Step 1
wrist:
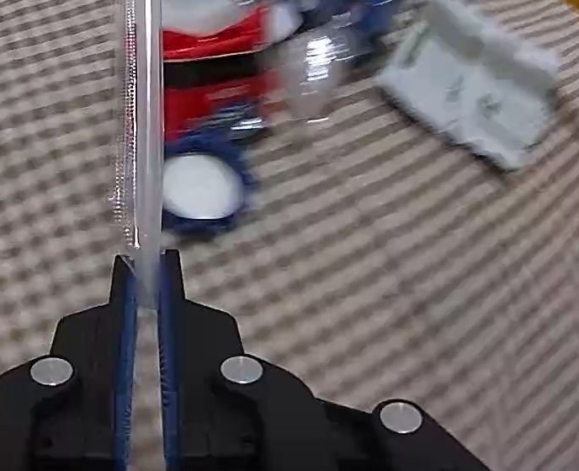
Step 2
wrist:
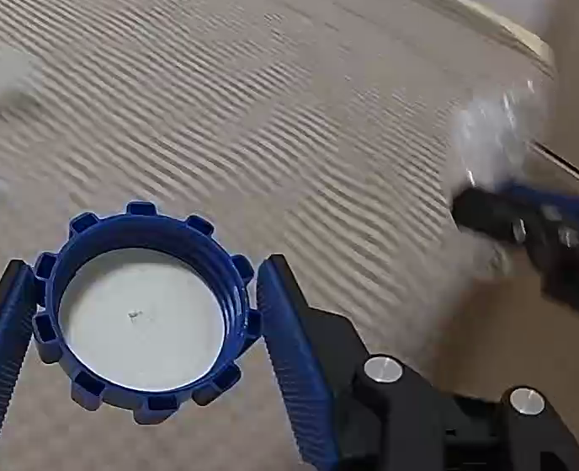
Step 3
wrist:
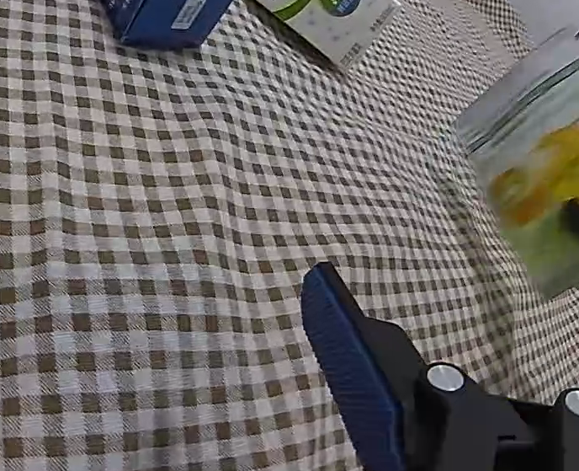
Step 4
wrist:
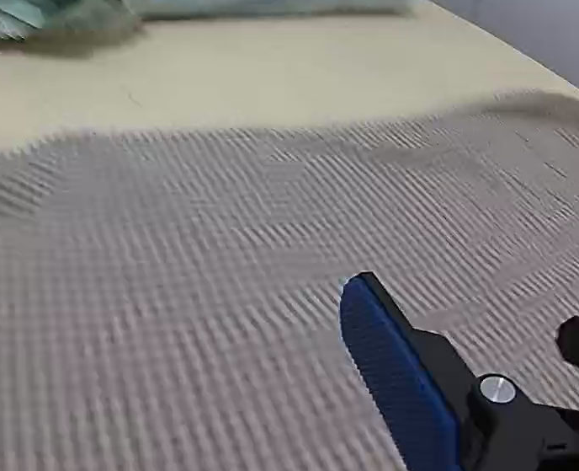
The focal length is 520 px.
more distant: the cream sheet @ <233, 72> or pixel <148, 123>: The cream sheet @ <233, 72>.
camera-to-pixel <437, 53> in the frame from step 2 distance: 63.7 cm.
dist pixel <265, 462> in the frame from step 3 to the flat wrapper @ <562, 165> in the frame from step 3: 23.6 cm.
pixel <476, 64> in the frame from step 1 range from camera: 34.9 cm.
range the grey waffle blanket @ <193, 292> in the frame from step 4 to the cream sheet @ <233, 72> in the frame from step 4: 53.8 cm.
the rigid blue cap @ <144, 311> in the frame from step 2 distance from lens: 11.7 cm.
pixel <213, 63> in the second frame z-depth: 49.3 cm.
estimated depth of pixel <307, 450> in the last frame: 32.8 cm.
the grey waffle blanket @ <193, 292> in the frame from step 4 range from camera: 42.3 cm.
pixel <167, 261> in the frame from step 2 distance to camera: 12.4 cm.
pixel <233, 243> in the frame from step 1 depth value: 24.8 cm.
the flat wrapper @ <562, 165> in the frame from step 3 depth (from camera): 28.8 cm.
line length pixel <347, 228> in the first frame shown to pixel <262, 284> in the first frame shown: 5.4 cm.
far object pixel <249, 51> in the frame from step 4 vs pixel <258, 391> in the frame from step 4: Pixel <249, 51> in the frame from step 4.
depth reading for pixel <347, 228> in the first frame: 26.7 cm.
